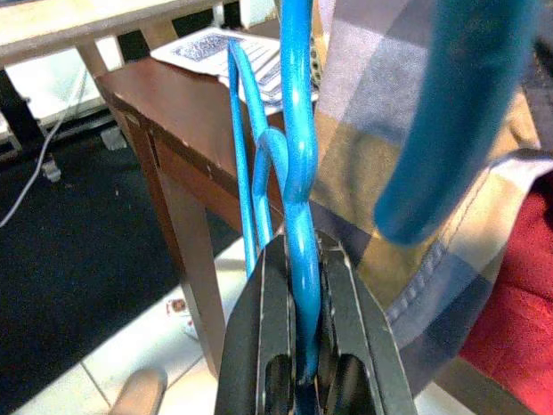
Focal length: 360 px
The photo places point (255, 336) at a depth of 6.9 cm.
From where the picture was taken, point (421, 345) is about 14.6 cm away.
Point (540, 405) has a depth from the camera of 13.6 cm.
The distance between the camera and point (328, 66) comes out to 14.1 cm.
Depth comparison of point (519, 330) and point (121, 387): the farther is point (121, 387).
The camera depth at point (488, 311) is 14.7 cm.
